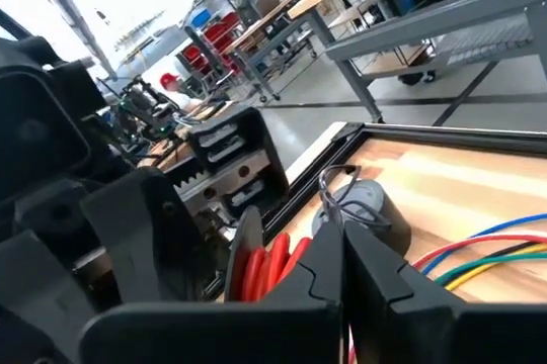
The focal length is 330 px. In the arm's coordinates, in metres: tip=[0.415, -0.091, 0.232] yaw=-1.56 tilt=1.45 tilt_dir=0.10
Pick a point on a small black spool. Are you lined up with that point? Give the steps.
Small black spool: pixel (390, 229)
Spot straight below the gripper: below the image
Error right in the image ≈ -0.033 m
Error up in the image ≈ 0.199 m
Image right, in the arm's axes = (cos(yaw), sin(yaw)) = (cos(-1.56), sin(-1.56)) = (0.011, -1.000)
Image up, in the arm's axes = (-sin(yaw), cos(yaw)) = (1.000, 0.011)
Move = error right × image right + error up × image up = -0.033 × (0.011, -1.000) + 0.199 × (1.000, 0.011) = (0.199, 0.035) m
Target = tip + move = (0.415, -0.091) + (0.199, 0.035) = (0.614, -0.056) m
Distance to move = √(0.199² + 0.035²) = 0.202 m
Lined up (within 0.02 m)? 0.202 ≥ 0.02, so no
